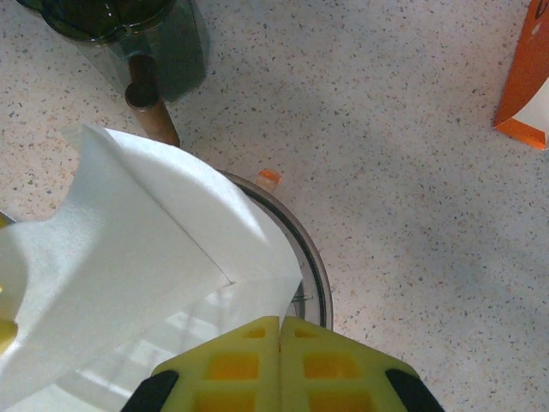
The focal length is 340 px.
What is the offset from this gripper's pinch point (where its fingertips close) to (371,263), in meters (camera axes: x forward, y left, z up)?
(0.193, -0.081, -0.012)

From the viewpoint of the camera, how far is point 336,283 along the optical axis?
28.3cm

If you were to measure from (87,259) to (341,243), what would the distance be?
0.206m

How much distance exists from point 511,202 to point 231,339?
1.031 ft

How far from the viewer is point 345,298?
283 millimetres

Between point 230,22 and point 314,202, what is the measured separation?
0.171 m

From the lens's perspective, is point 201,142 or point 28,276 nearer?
point 28,276

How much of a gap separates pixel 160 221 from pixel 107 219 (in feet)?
0.060

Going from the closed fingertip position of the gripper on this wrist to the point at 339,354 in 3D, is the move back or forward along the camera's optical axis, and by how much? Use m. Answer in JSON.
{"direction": "back", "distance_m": 0.022}

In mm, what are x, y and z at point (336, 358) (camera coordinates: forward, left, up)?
(71, -13, -32)

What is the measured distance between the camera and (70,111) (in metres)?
0.275

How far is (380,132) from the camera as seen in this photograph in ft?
0.958

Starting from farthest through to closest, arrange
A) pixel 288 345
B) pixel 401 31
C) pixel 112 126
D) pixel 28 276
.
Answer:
pixel 401 31 > pixel 112 126 > pixel 28 276 > pixel 288 345

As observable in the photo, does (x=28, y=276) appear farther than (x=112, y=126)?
No

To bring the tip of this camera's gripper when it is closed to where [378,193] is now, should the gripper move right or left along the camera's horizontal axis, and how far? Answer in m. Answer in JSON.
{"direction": "right", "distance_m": 0.087}

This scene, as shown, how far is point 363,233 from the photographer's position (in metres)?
0.287

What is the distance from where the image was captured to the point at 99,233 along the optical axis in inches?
4.73

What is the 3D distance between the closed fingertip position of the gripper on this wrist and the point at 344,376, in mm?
25

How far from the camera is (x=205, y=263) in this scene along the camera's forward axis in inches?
5.70

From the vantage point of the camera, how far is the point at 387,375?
61mm

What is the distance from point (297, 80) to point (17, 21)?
23.7 cm

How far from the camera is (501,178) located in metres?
0.298

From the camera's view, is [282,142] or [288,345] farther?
[282,142]

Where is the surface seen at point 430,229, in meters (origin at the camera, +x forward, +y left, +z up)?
(0.291, -0.134, -0.017)

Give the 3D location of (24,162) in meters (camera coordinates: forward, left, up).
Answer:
(0.271, 0.205, 0.038)

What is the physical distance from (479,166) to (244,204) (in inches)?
11.01

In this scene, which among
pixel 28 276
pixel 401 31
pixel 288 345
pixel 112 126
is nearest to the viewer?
pixel 288 345
